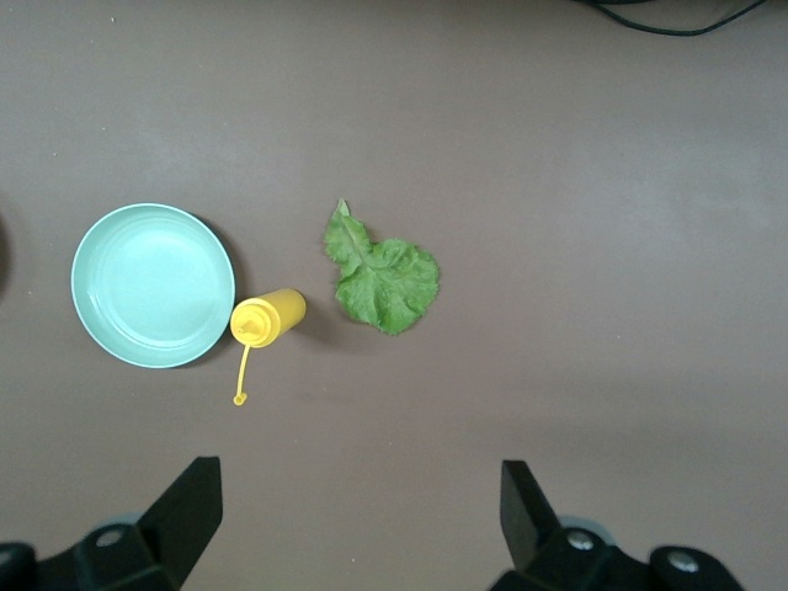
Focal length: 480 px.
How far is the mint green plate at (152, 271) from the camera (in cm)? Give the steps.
Actual size ≈ 19.7 cm
Edges: (153, 203), (153, 367)
Size in the image = 367 − 203 = 164 px
Distance from the camera = focal length × actual size ÷ size in the image = 480 × 19.7 ÷ 164 = 57.7 cm
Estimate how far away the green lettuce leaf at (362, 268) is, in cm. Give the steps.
Actual size ≈ 14.3 cm
Edges: (325, 245), (426, 307)
Size in the image = √((426 − 325)² + (307 − 245)²) = 119 px
Distance from the camera = focal length × actual size ÷ size in the image = 480 × 14.3 ÷ 119 = 57.7 cm
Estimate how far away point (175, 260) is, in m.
0.58
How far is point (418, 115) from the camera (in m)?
0.56
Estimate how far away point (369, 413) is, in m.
0.60
